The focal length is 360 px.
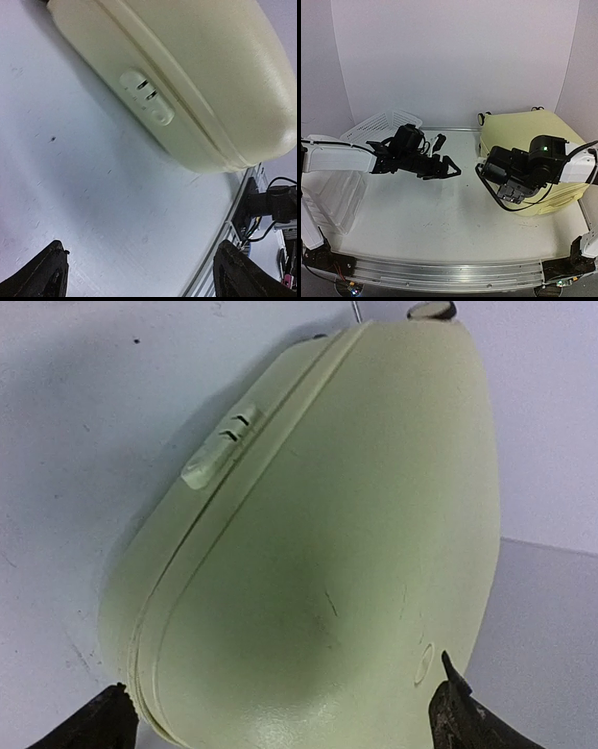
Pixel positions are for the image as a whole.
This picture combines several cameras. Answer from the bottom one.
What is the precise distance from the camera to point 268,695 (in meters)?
0.133

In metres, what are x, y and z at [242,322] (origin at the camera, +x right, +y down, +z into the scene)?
(-0.056, -0.213, 0.332)

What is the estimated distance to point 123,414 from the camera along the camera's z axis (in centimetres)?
25.5

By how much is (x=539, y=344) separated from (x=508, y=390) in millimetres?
92

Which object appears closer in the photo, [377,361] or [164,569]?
[164,569]

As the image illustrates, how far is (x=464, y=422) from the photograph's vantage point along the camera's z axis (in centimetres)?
21.5

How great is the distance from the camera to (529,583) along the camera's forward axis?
20.78 inches

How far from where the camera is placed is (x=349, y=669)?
140 mm

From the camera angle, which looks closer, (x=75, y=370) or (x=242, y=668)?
(x=242, y=668)

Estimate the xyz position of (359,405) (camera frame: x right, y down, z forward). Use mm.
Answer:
(36, -71, 204)

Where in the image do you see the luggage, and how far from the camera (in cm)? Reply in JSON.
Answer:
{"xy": [338, 560], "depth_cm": 15.3}

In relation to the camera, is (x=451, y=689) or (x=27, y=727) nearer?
(x=451, y=689)

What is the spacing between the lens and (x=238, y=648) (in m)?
0.143

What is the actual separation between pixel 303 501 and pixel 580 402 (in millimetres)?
498

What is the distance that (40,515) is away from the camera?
21.5cm

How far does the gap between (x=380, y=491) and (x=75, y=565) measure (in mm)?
230

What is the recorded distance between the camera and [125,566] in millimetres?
222

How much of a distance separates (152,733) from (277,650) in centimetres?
28.1
